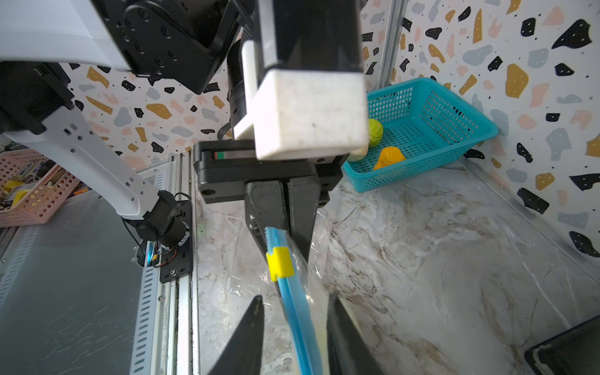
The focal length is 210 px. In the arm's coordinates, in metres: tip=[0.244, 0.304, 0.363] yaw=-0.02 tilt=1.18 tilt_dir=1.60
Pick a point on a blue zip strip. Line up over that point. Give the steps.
Blue zip strip: at (292, 312)
Where the gripper would land: (319, 360)
Gap right in the picture ≈ -0.003 m
Gap up in the picture ≈ 0.000 m
Picture right, in the arm's axes = (cos(yaw), sin(yaw)) = (cos(-0.02), sin(-0.02)) = (1.000, -0.020)
Picture up, in the arm's axes = (-sin(yaw), cos(yaw)) = (0.020, 1.000)
Move = gap right × picture right + gap up × picture up = -0.003 × (1.000, -0.020) + 0.000 × (0.020, 1.000) = (-0.003, 0.000) m
Goal = tip + move = (0.244, 0.304) + (-0.003, 0.000) = (0.241, 0.304) m
Length of the move = √((-0.003)² + 0.000²) = 0.003 m
Lined up before the move (within 0.02 m)? 0.003 < 0.02, so yes
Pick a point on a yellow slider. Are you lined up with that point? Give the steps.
Yellow slider: at (280, 262)
Where the gripper would land: (319, 360)
Gap right in the picture ≈ -0.008 m
Gap up in the picture ≈ 0.019 m
Picture right, in the arm's axes = (cos(yaw), sin(yaw)) = (cos(-0.02), sin(-0.02)) = (1.000, -0.020)
Picture up, in the arm's axes = (-sin(yaw), cos(yaw)) = (0.020, 1.000)
Move = gap right × picture right + gap up × picture up = -0.008 × (1.000, -0.020) + 0.019 × (0.020, 1.000) = (-0.008, 0.019) m
Goal = tip + move = (0.244, 0.304) + (-0.008, 0.019) = (0.236, 0.323) m
Length of the move = √((-0.008)² + 0.019²) = 0.021 m
Lined up (within 0.02 m)? 0.021 ≥ 0.02, so no
